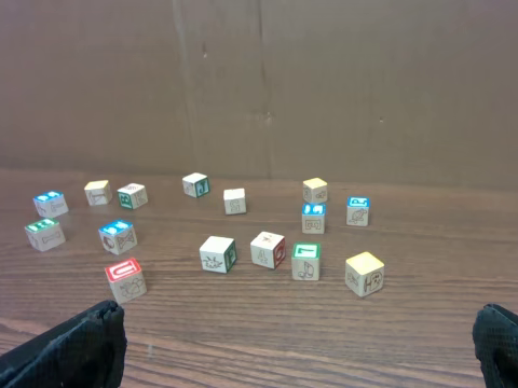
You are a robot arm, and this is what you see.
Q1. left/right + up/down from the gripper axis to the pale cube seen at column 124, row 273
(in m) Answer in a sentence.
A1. In the gripper frame, pointing the fingers straight at the pale cube seen at column 124, row 273 calls for a shift of 0.192 metres to the left and 0.156 metres down.

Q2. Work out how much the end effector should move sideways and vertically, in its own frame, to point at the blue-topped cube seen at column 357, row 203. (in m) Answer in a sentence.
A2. To center the blue-topped cube seen at column 357, row 203 on the tool axis, the gripper moves 0.067 metres to the right and 0.145 metres down.

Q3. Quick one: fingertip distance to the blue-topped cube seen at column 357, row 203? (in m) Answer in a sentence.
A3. Measured at the fingertips, my distance to the blue-topped cube seen at column 357, row 203 is 0.400 metres.

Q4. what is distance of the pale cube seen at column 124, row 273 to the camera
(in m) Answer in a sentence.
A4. From the look of it, the pale cube seen at column 124, row 273 is 0.363 metres from the camera.

